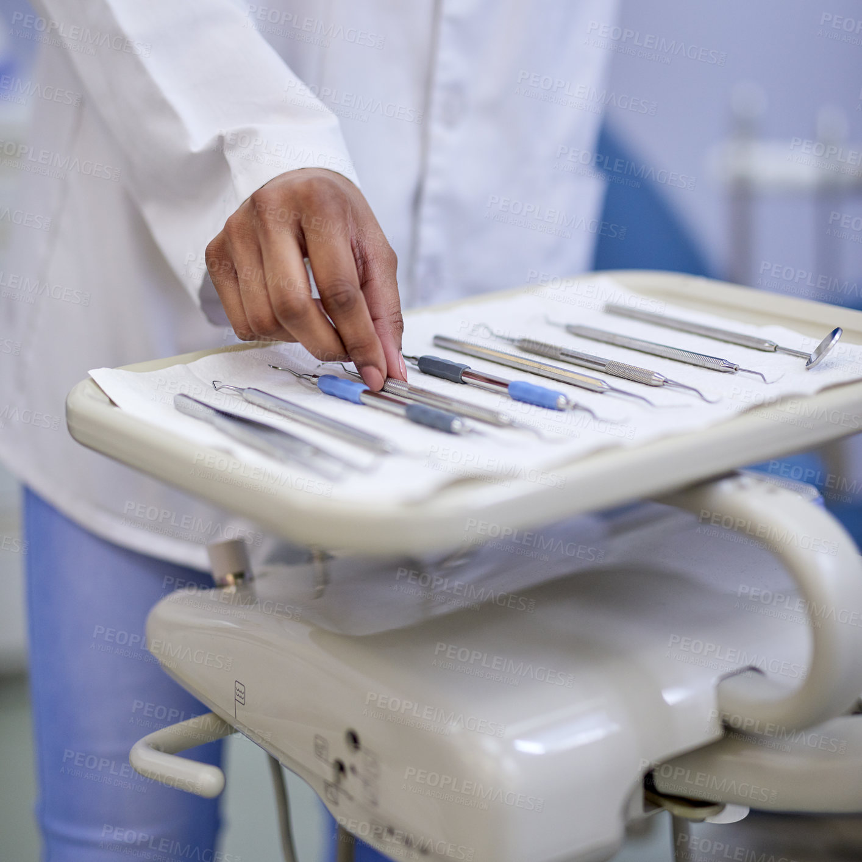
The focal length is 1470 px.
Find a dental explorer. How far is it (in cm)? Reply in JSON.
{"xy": [595, 363], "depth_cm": 83.8}
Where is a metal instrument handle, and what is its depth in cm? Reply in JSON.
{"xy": [523, 363], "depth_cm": 84.4}
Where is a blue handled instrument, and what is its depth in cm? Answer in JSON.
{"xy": [385, 403], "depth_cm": 78.0}
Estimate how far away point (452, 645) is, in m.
0.749
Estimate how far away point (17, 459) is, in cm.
114.0
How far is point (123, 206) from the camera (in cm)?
107.5
